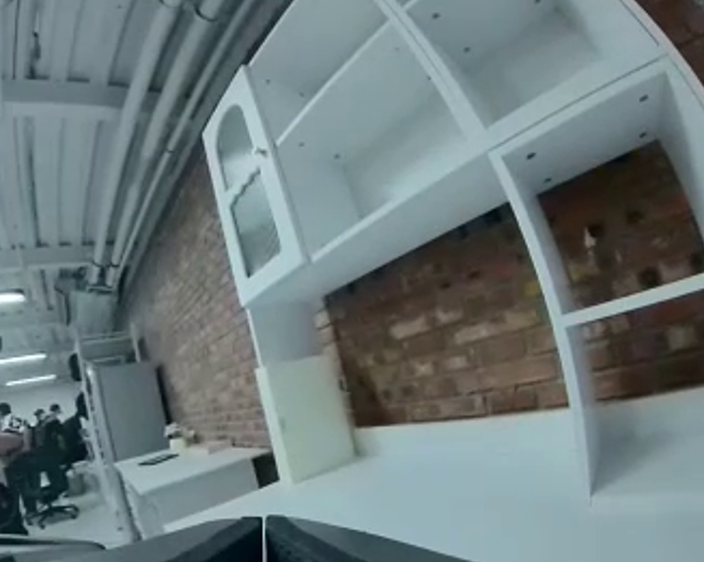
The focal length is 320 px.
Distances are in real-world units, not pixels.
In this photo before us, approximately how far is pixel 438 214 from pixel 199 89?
4.667 ft

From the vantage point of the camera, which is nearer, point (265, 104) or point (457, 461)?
point (457, 461)

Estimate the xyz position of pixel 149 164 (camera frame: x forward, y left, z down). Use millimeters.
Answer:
(1707, 1152, -749)

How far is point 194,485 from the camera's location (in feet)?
3.259

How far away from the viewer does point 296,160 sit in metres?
0.825

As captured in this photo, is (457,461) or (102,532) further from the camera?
(102,532)

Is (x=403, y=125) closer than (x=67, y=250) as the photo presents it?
Yes

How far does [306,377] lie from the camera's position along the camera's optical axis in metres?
0.845

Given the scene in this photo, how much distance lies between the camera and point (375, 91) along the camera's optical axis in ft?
2.373

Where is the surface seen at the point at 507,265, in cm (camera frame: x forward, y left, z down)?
(73.8, -34.7, -4.2)

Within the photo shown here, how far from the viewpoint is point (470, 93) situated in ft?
1.803

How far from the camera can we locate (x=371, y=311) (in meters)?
0.975

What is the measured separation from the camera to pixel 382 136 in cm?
87.5

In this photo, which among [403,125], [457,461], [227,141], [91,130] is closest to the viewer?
[457,461]

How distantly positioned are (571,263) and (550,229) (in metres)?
0.083

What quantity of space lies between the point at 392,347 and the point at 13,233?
10.279 ft

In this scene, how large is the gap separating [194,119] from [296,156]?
1.246 metres

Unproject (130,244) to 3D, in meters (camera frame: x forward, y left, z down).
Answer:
(2.229, 1.714, -0.364)

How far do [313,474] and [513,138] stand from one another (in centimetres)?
82.3

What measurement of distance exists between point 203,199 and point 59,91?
3.334 feet

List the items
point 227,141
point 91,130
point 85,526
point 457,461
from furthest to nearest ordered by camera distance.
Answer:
point 85,526 → point 91,130 → point 227,141 → point 457,461

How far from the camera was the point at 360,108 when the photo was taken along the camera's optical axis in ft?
2.500

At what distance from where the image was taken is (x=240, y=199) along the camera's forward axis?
88.9 centimetres
